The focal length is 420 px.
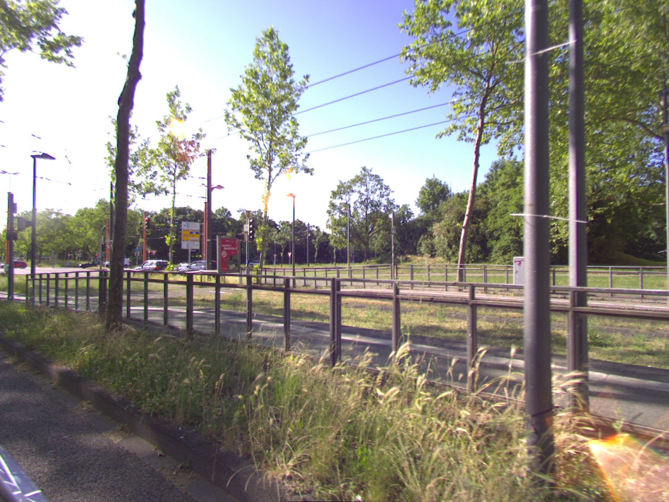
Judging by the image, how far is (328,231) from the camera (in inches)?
1988

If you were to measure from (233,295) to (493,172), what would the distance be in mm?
41137

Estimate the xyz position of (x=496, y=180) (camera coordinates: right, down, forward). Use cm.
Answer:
(1907, -802, 4933)

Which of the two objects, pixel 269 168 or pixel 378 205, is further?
pixel 378 205

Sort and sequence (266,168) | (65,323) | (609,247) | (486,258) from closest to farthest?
(65,323)
(266,168)
(609,247)
(486,258)

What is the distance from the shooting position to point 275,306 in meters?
13.2

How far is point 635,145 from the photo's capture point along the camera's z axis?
23974 millimetres

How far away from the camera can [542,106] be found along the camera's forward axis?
7.16ft

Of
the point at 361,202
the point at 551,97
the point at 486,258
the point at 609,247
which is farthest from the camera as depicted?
the point at 361,202

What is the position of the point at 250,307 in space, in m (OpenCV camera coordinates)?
(-2.60, 1.71, 12.94)

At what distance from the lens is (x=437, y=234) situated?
142 ft

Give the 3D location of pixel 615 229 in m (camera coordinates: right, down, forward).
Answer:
(23.80, -1.80, 35.66)

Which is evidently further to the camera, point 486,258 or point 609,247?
point 486,258

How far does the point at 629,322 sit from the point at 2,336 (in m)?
12.4

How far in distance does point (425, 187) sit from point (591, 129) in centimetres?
6123

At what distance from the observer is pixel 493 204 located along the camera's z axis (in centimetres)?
4129

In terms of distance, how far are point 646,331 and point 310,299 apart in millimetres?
9962

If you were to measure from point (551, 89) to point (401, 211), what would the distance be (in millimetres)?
45145

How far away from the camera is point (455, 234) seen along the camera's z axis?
40.3 meters

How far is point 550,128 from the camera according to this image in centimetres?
219

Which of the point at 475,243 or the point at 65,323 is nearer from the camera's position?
the point at 65,323

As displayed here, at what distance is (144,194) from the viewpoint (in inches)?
1399

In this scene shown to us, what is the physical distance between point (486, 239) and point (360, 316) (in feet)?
103
